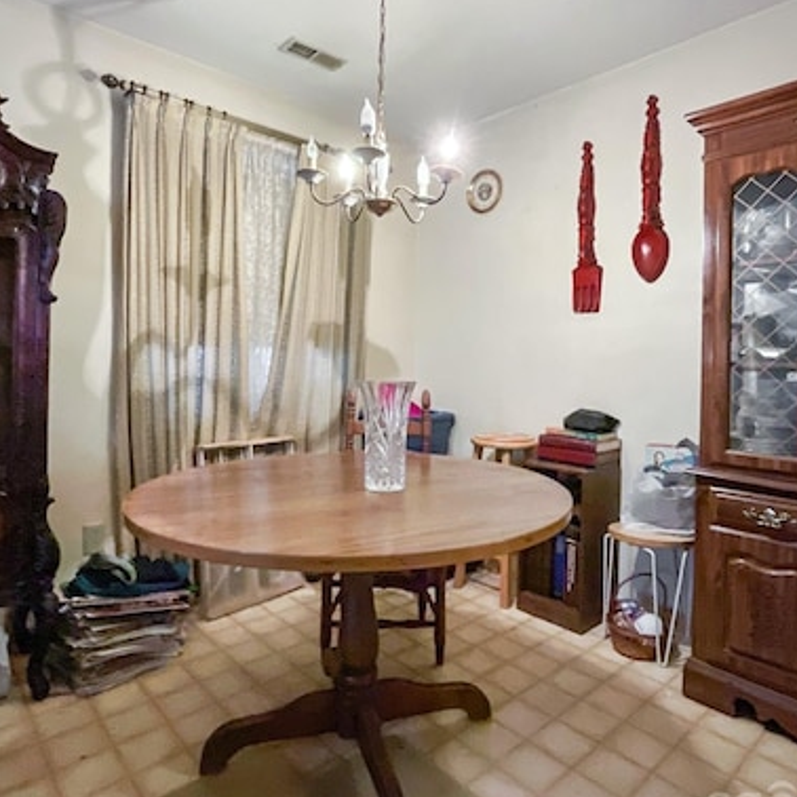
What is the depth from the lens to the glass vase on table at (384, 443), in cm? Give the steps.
Opposite edges: (387, 380), (387, 493)
Actual span across the view ≈ 31.6 cm
Span in pixels = 493 - 380 = 113 px
Focal length ≈ 550 px
Distance from the camera = focal length · actual span / span in pixels = 550 · 31.6 / 113 = 153.8 cm
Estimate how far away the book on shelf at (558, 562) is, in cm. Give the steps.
Opposite edges: (561, 534), (558, 598)
Actual span across the view ≈ 29.0 cm
Span in pixels = √((561 - 558)² + (598 - 534)²) = 64 px
Distance from the camera = focal length · actual span / span in pixels = 550 · 29.0 / 64 = 249.2 cm
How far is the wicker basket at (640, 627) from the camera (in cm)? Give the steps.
Opposite edges: (634, 600), (634, 660)
Actual span across the view ≈ 24.0 cm
Span in pixels = 660 - 600 = 60 px
Distance from the camera = focal length · actual span / span in pixels = 550 · 24.0 / 60 = 220.0 cm
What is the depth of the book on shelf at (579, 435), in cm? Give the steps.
Opposite edges: (540, 434), (618, 434)
Actual span across the view ≈ 36.2 cm
Span in pixels = 618 - 540 = 78 px
Distance from the camera = focal length · actual span / span in pixels = 550 · 36.2 / 78 = 255.3 cm
